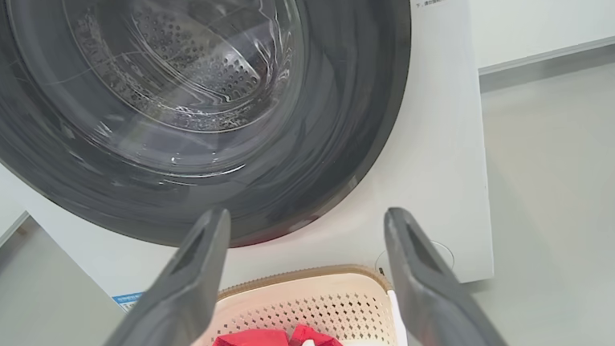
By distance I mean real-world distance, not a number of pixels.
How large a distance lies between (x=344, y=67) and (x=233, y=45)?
144 millimetres

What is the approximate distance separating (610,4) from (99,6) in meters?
1.10

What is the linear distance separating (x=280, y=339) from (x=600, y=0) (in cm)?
106.2

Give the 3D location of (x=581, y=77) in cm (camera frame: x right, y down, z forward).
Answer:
(72.6, -25.3, 103.7)

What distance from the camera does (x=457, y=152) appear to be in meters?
0.48

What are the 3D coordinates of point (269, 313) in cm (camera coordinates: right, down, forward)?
(-5.5, 20.5, 56.3)

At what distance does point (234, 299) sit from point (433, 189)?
316 mm

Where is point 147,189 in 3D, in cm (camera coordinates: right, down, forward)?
(-20.5, 2.2, 51.7)

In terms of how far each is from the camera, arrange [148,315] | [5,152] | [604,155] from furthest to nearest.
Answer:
1. [604,155]
2. [5,152]
3. [148,315]

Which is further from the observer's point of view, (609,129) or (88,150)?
(609,129)

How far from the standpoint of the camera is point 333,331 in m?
0.56

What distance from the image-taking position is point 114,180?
0.52m

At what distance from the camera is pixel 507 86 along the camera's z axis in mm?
1137

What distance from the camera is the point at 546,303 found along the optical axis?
542mm

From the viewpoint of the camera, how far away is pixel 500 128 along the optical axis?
37.88 inches

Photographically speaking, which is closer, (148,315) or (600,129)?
(148,315)

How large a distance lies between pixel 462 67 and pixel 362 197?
195 mm

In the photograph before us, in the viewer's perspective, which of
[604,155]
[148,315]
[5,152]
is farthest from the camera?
[604,155]

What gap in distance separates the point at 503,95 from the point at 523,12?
21.8 cm

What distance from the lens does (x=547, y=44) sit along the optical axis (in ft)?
3.29

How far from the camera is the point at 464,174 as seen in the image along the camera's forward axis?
498mm

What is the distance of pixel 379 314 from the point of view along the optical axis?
1.690ft

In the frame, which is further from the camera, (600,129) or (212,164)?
(600,129)
